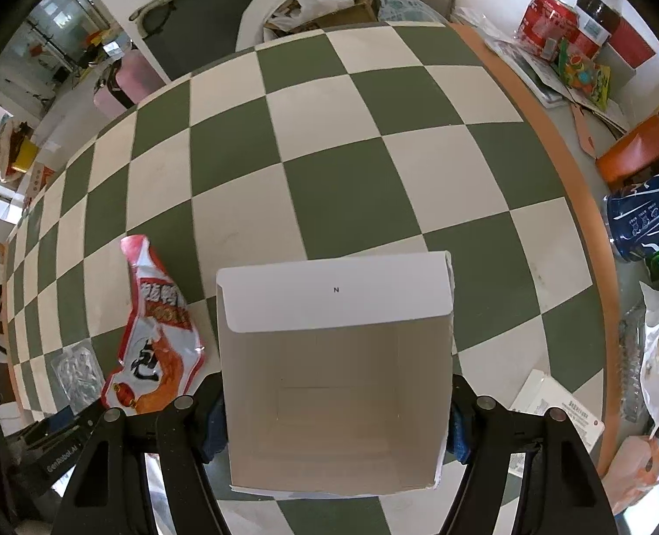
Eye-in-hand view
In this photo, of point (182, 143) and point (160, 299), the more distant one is point (182, 143).
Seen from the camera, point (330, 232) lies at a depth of 6.5 inches.
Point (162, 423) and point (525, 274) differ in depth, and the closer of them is point (162, 423).
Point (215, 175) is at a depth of 7.1 inches.
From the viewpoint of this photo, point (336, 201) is 6.7 inches away.
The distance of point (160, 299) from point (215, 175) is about 3.9 inches.
